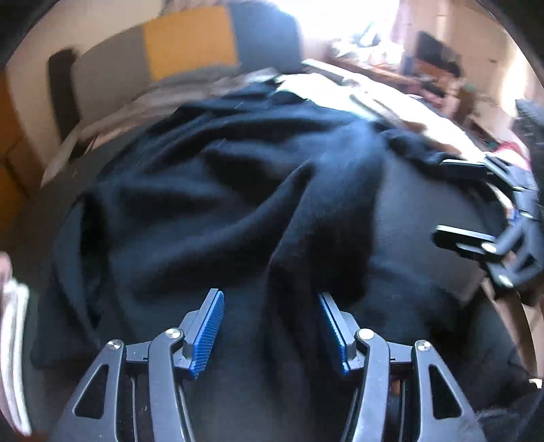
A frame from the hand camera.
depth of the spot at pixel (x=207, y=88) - 63.1 cm.
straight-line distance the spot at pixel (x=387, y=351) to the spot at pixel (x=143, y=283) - 18.1 cm.
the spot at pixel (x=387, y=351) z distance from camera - 6.2 cm.
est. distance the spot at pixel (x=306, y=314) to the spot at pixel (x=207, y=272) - 8.5 cm.
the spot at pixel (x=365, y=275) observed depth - 15.4 cm.
